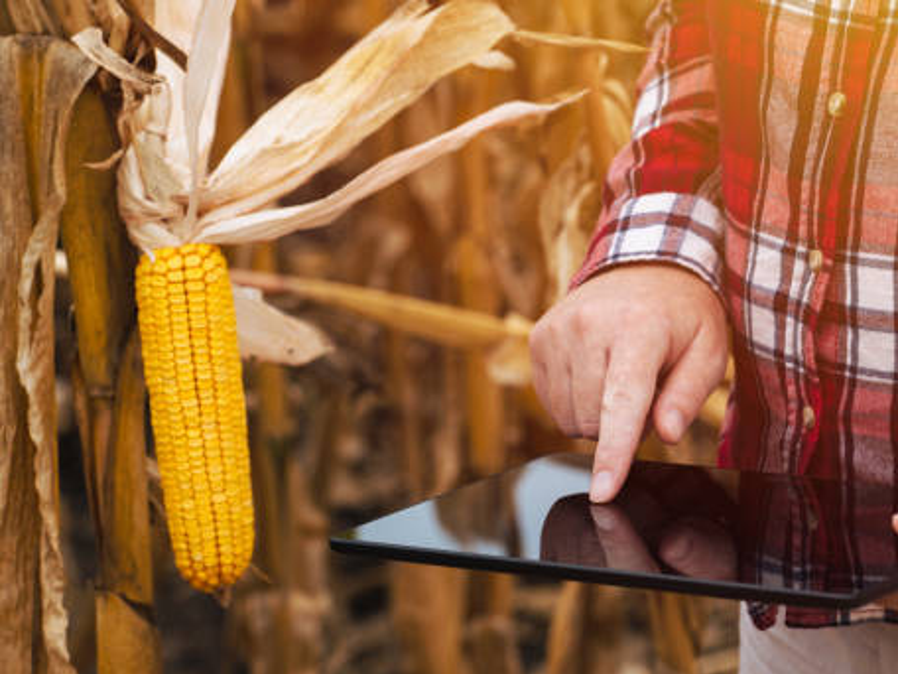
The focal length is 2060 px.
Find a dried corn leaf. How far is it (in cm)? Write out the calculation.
Location: (369, 178)
Endpoints: (199, 241), (577, 95)
Size in pixels = sqrt((577 - 199)**2 + (241 - 95)**2) = 405 px
True size ~ 20.6 cm
Distance from the camera = focal length * true size / size in pixels = 2060 * 20.6 / 405 = 104.8 cm
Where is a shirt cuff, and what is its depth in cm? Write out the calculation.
Location: (658, 235)
Endpoints: (591, 241), (723, 231)
Size in pixels = sqrt((723 - 591)**2 + (241 - 231)**2) = 132 px
True size ~ 6.5 cm
Distance from the camera = focal length * true size / size in pixels = 2060 * 6.5 / 132 = 101.4 cm
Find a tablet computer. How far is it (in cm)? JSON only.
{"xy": [668, 531], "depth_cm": 88.1}
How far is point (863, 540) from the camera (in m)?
0.856
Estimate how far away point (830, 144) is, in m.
0.938
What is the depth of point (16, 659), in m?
1.000
